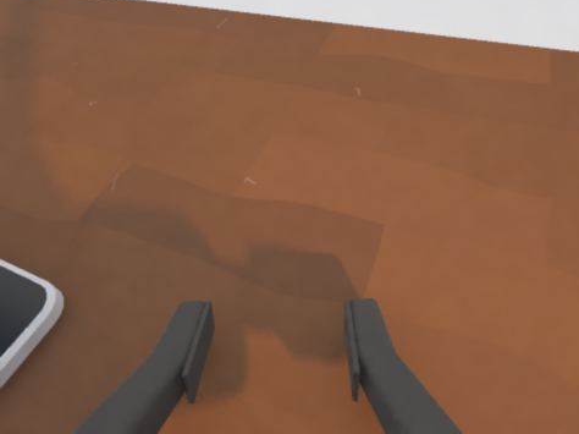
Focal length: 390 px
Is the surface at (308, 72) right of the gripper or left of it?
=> Pretty sure it's right.
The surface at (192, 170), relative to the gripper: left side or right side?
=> I'd say left.
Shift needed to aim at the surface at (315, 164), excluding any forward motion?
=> Adjust 13 mm right and 24 mm up.
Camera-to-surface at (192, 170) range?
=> It's roughly 181 mm from the lens.
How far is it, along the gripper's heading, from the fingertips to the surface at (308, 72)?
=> 134 mm from the fingertips.
